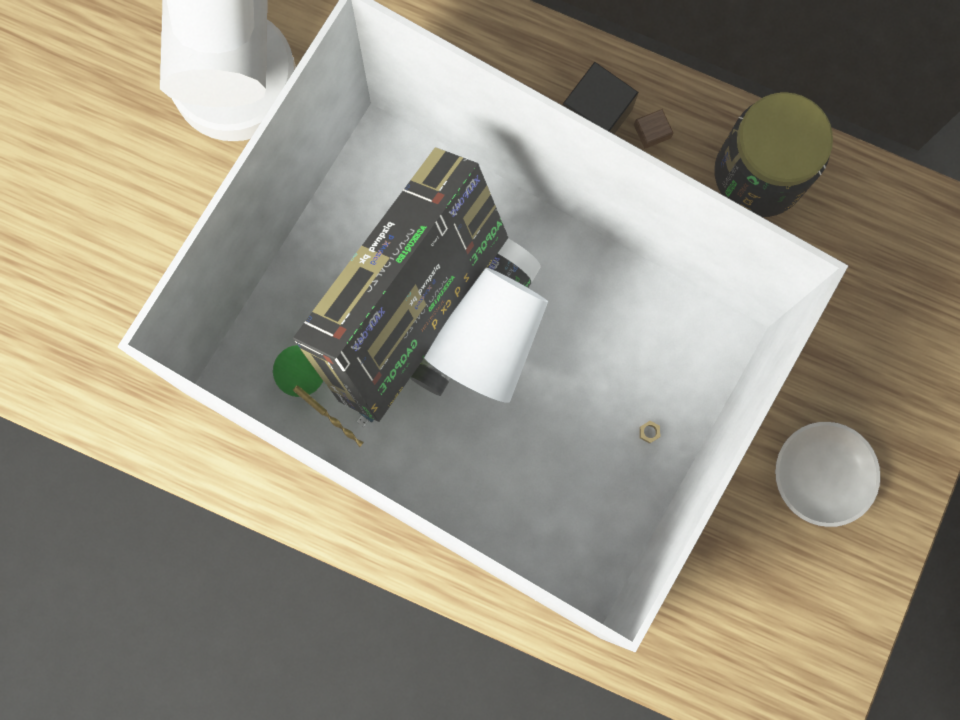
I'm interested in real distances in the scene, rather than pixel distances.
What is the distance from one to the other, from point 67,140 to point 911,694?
1.01 m

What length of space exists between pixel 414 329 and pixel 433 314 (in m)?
0.02

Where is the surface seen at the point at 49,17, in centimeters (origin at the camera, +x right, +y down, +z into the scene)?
(-37.6, -29.9, 117.5)

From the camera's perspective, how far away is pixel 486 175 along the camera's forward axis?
1154mm

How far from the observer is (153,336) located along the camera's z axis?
0.95 meters

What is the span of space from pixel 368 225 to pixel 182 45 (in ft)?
0.71

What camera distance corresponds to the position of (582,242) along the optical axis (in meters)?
1.15

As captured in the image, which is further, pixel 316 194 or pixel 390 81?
pixel 316 194

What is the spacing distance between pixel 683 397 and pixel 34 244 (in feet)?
1.85

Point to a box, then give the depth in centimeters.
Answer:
[403,284], 95.9 centimeters

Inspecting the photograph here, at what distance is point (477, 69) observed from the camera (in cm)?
94.8

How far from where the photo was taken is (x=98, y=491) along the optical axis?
185.3cm

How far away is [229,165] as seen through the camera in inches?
45.50

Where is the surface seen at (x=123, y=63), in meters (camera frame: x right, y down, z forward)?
(-0.310, -0.258, 1.169)

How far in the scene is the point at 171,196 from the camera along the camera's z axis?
1.15 meters

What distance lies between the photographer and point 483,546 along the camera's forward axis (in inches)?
43.40

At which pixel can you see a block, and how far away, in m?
[602,98], 1.122 m

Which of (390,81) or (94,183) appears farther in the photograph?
(94,183)
